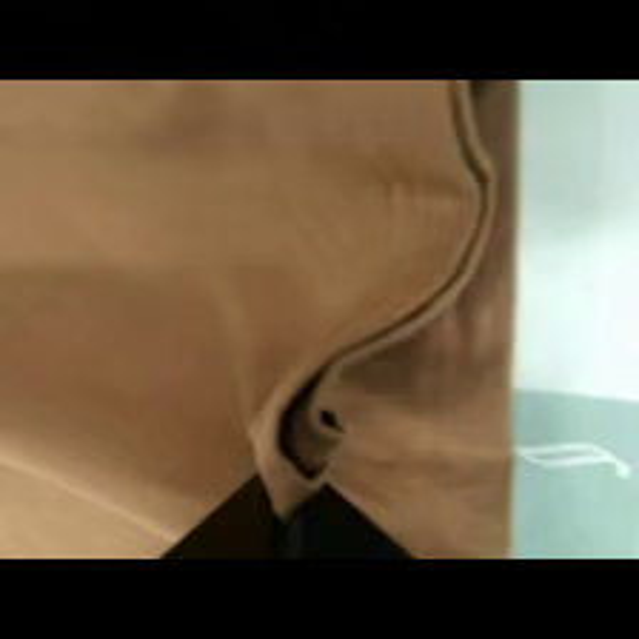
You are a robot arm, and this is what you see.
**Question:** Tell me how far into the scene the spot at (x=466, y=415) sits, measured from the camera.
**Answer:** 18 cm.

**Question:** Estimate the distance from the camera to the spot at (x=566, y=377).
**Answer:** 16 cm.

**Question:** farther from camera: the spot at (x=546, y=121) than the spot at (x=566, y=352)? True or false?
**Answer:** False.

**Question:** Camera-to-spot at (x=472, y=203) range?
**Answer:** 15 cm.

**Question:** distance from camera to the spot at (x=506, y=161)?
**Answer:** 14 cm.

**Question:** How far back from the lens is the spot at (x=489, y=275)?
**Answer:** 15 cm.

**Question:** Roughly how far is the spot at (x=566, y=352) from the spot at (x=466, y=415) in the actual scene?
**Answer:** 3 cm.

